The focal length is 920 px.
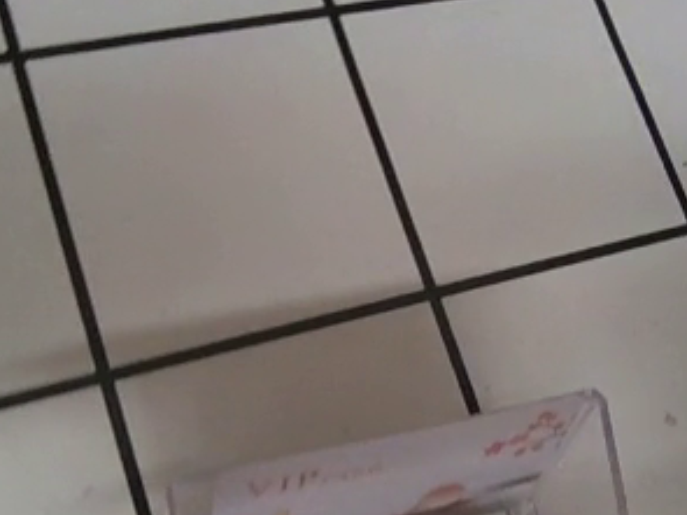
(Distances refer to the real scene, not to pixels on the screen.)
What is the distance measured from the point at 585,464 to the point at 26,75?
202 millimetres

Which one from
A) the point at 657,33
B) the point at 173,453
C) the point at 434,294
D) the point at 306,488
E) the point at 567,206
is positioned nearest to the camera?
the point at 306,488

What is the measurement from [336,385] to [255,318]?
3.0 centimetres

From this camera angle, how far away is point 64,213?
0.27 meters

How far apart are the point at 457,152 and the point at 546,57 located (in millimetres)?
53

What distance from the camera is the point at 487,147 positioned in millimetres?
305

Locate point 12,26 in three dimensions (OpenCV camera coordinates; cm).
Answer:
(-9.8, -6.8, 28.3)

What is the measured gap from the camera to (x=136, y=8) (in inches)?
11.58

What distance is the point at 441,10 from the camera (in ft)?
1.05

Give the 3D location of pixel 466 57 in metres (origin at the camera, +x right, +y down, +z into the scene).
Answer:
(0.041, -0.066, 0.317)

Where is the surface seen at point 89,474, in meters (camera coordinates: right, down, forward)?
(-0.067, 0.057, 0.239)

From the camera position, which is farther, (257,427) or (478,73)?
(478,73)

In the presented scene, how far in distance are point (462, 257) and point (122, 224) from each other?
10.3 centimetres

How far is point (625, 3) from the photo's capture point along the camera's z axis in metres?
0.34

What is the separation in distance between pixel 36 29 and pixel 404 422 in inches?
6.28

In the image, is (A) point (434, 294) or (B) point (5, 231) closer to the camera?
(B) point (5, 231)

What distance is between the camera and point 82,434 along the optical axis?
0.24 m

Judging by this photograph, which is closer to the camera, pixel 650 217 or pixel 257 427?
pixel 257 427

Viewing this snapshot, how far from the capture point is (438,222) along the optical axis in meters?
0.29

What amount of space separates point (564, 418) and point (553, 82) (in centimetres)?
14.8

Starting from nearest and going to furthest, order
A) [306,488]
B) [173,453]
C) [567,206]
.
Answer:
[306,488]
[173,453]
[567,206]

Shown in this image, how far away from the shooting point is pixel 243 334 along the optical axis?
26.3cm

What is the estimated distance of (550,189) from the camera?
30.5cm
